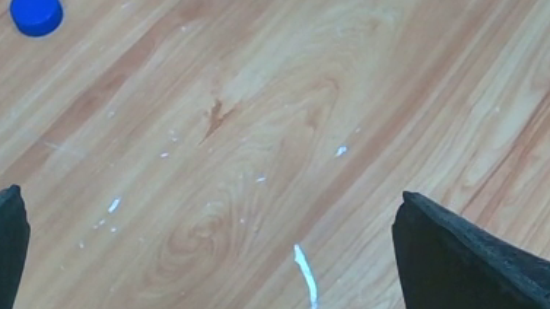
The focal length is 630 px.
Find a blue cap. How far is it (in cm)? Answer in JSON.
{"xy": [35, 9], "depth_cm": 37.5}
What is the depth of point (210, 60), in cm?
37.0
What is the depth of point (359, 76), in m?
0.36
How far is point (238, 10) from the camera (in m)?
0.38
